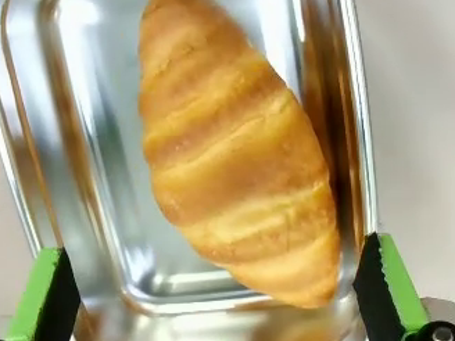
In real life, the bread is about four inches long.
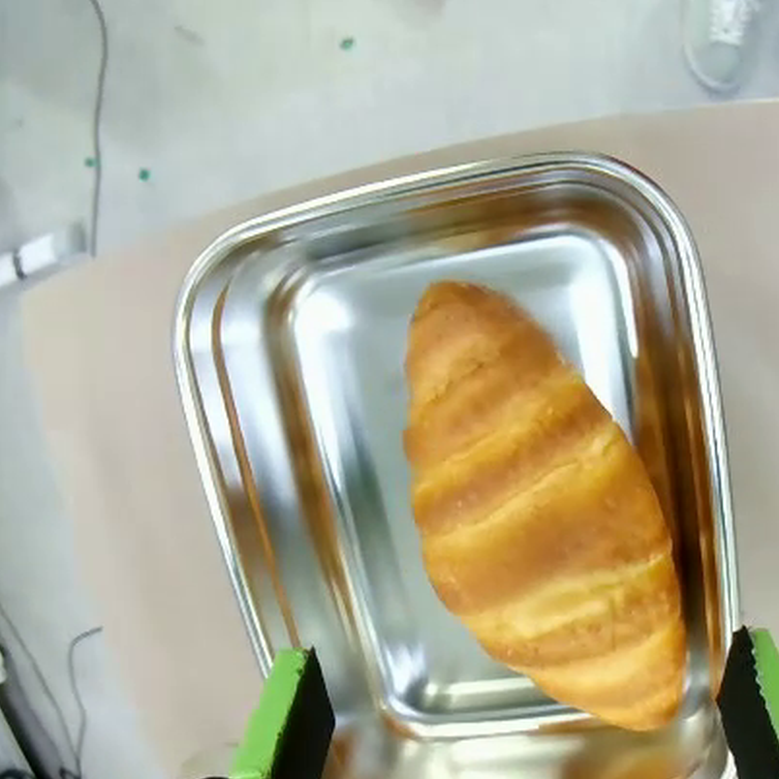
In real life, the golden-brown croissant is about five inches long.
